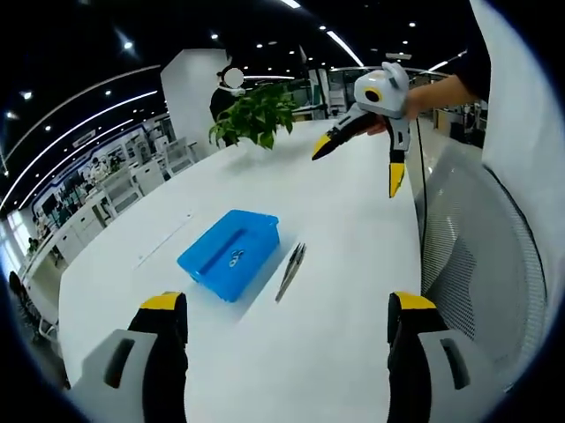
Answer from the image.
does the spot at x=239, y=152 sit closer to the lens than the spot at x=190, y=318 does no
Quick one: depth of the spot at x=162, y=165? Measure in centimetres. Leave out the unit. 230.2
For this image, determine the depth of the spot at x=229, y=164. Measure in centimetres. Leave out the unit. 90.0
Is the distance from the camera to the spot at x=291, y=136 greater than the distance to the spot at x=372, y=189? yes
How far off is the spot at x=214, y=330 from the spot at x=190, y=318? Measure in centimetres. Leave out the unit. 5.3
What depth would a depth sensor at the camera report for the spot at x=214, y=330? Measure in centimetres. Leave out the unit. 21.8
